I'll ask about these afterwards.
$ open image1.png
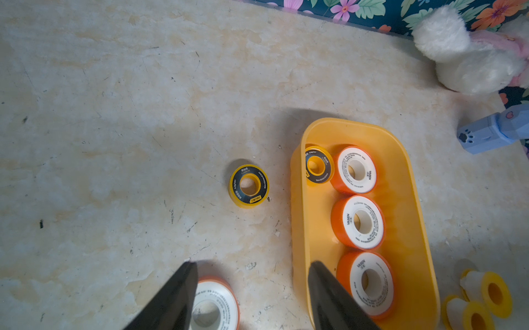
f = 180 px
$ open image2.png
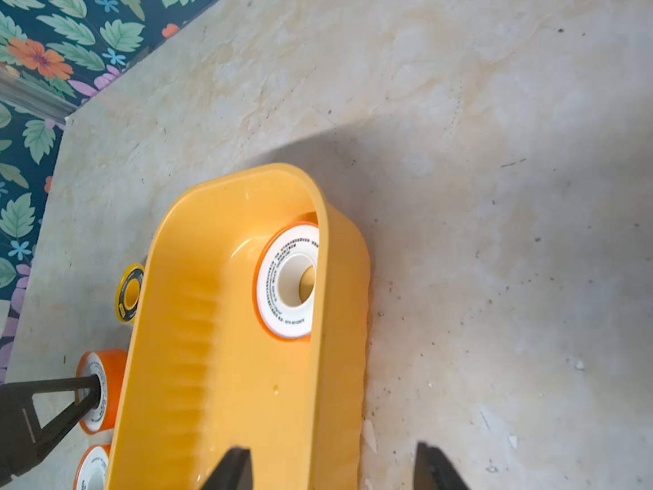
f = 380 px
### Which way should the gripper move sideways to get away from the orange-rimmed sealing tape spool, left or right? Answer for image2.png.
Right.

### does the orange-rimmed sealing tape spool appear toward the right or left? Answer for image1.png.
Right.

